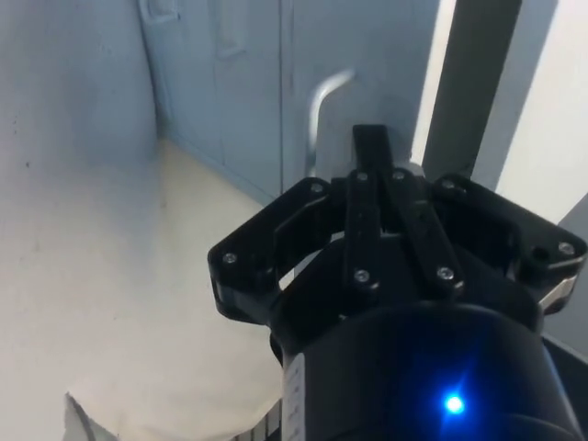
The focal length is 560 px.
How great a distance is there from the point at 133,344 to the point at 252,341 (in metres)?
0.260

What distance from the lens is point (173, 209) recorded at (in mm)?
628

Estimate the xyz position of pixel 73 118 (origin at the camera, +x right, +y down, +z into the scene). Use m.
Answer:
(-0.192, -0.096, 0.485)

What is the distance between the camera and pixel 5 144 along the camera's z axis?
1.491 feet

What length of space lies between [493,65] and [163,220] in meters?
0.437

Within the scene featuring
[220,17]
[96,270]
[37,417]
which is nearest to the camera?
[220,17]

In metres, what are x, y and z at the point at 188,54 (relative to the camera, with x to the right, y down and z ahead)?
(-0.087, -0.143, 0.457)

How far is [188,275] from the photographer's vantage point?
0.710 meters

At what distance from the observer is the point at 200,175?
24.75 inches

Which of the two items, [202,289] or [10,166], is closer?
[10,166]

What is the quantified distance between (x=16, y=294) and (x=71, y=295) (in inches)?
2.33

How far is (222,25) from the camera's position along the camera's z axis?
0.404 m

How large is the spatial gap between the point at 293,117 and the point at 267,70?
0.121 ft

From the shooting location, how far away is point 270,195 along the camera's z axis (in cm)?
47.8

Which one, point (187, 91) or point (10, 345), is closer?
point (187, 91)

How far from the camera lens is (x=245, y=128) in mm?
455

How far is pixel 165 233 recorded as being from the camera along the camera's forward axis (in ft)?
2.101

